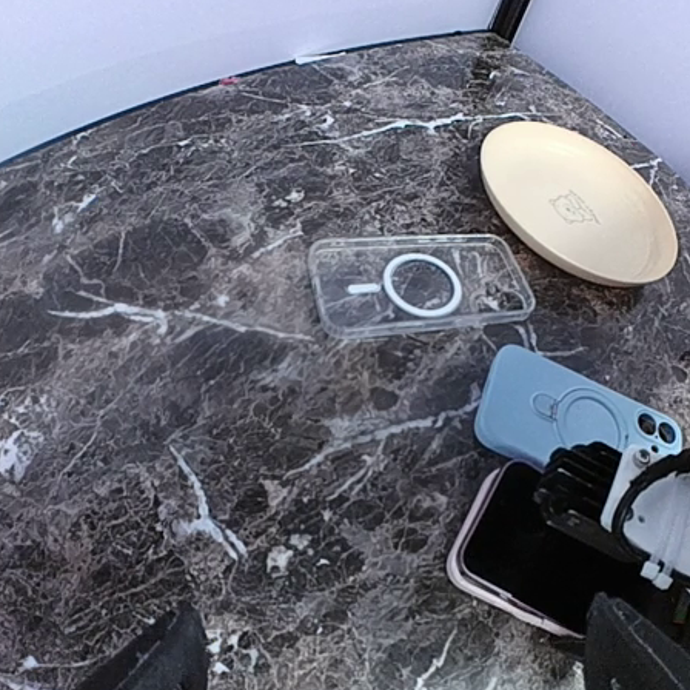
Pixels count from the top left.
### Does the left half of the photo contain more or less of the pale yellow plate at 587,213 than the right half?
less

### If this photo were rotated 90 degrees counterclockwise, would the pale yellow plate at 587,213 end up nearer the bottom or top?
top

